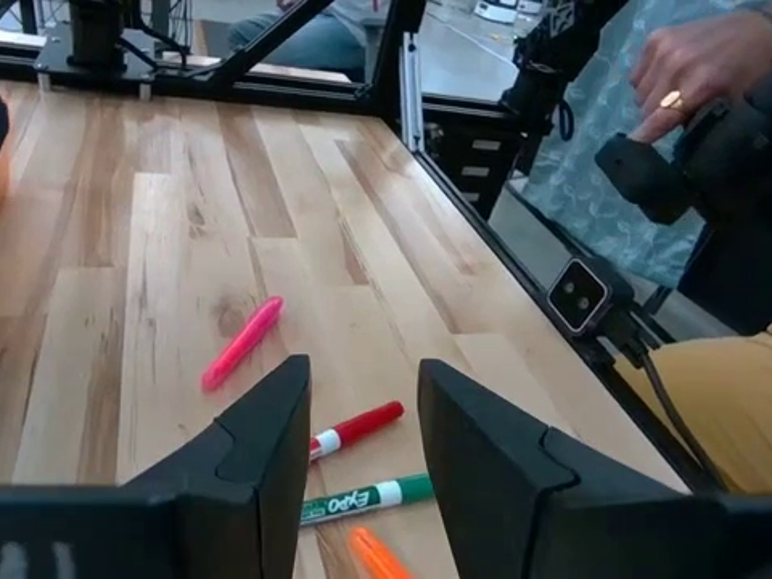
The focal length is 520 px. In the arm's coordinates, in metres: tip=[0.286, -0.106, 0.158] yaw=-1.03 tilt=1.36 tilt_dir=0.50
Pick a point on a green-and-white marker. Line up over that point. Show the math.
Green-and-white marker: at (362, 497)
Where the gripper would land: below the image
Gap right in the image ≈ 0.033 m
Gap up in the image ≈ 0.077 m
Image right, in the arm's axes = (cos(yaw), sin(yaw)) = (cos(-1.03), sin(-1.03)) = (0.515, -0.857)
Image up, in the arm's axes = (-sin(yaw), cos(yaw)) = (0.857, 0.515)
Move = gap right × image right + gap up × image up = 0.033 × (0.515, -0.857) + 0.077 × (0.857, 0.515) = (0.083, 0.011) m
Target = tip + move = (0.286, -0.106) + (0.083, 0.011) = (0.369, -0.095) m
Length of the move = √(0.083² + 0.011²) = 0.084 m
Lined up to begin with (within 0.02 m)? 0.084 ≥ 0.02, so no
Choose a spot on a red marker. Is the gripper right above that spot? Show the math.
Red marker: at (356, 427)
Where the gripper would land: below the image
Gap right in the image ≈ 0.032 m
Gap up in the image ≈ 0.119 m
Image right, in the arm's axes = (cos(yaw), sin(yaw)) = (cos(-1.03), sin(-1.03)) = (0.515, -0.857)
Image up, in the arm's axes = (-sin(yaw), cos(yaw)) = (0.857, 0.515)
Move = gap right × image right + gap up × image up = 0.032 × (0.515, -0.857) + 0.119 × (0.857, 0.515) = (0.118, 0.034) m
Target = tip + move = (0.286, -0.106) + (0.118, 0.034) = (0.404, -0.072) m
Length of the move = √(0.118² + 0.034²) = 0.123 m
Lined up (within 0.02 m)? 0.123 ≥ 0.02, so no
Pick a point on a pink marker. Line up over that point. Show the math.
Pink marker: at (243, 341)
Where the gripper would land: below the image
Gap right in the image ≈ -0.038 m
Gap up in the image ≈ 0.172 m
Image right, in the arm's axes = (cos(yaw), sin(yaw)) = (cos(-1.03), sin(-1.03)) = (0.515, -0.857)
Image up, in the arm's axes = (-sin(yaw), cos(yaw)) = (0.857, 0.515)
Move = gap right × image right + gap up × image up = -0.038 × (0.515, -0.857) + 0.172 × (0.857, 0.515) = (0.128, 0.121) m
Target = tip + move = (0.286, -0.106) + (0.128, 0.121) = (0.414, 0.015) m
Length of the move = √(0.128² + 0.121²) = 0.176 m
Lined up to begin with (within 0.02 m)? 0.176 ≥ 0.02, so no
